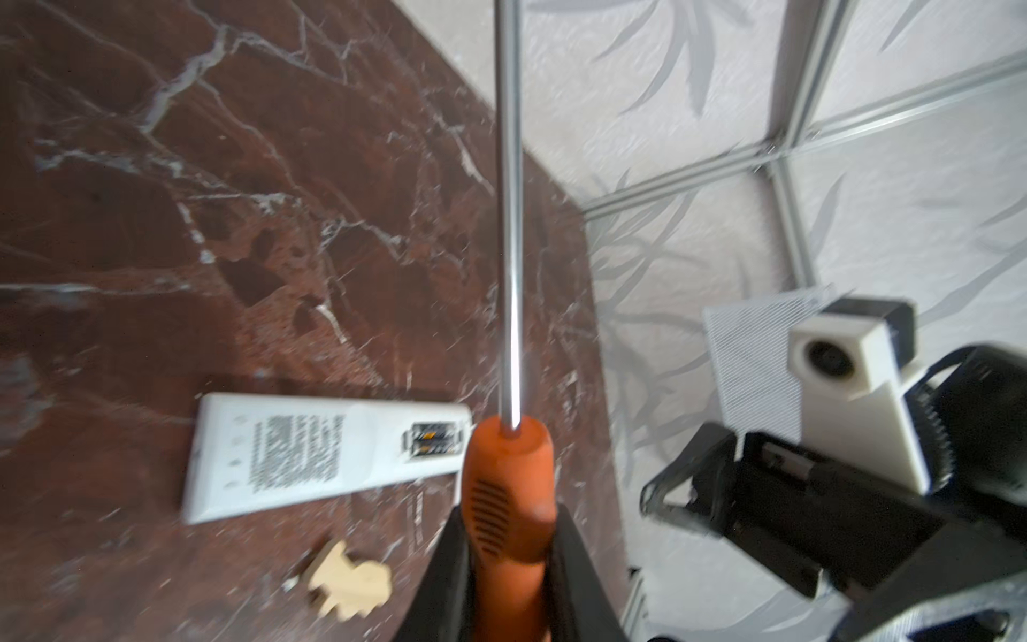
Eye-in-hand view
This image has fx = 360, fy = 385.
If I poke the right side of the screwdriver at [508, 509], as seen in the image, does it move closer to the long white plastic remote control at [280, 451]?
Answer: yes
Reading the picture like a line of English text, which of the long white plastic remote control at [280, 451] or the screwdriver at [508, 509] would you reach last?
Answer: the screwdriver
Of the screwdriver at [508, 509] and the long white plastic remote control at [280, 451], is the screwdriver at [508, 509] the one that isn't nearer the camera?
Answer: no
